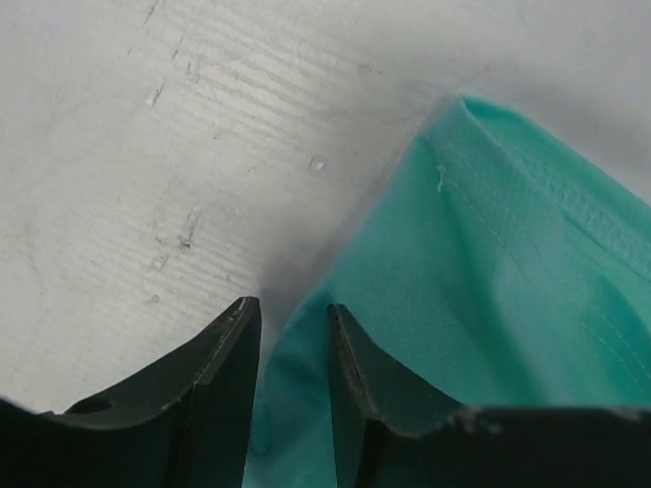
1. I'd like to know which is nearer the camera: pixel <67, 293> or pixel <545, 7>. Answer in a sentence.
Pixel <545, 7> is in front.
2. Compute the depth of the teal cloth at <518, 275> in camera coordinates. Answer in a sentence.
The camera is 14.5 cm from the teal cloth at <518, 275>.
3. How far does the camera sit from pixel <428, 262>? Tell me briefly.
Roughly 15.1 cm from the viewpoint.
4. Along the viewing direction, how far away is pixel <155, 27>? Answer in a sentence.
The depth is 14.3 cm.
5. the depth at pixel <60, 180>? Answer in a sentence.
Pixel <60, 180> sits about 15.4 cm away.
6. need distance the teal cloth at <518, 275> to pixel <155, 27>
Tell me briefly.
About 12.5 cm apart.
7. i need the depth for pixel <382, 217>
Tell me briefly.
Estimated at 15.1 cm.
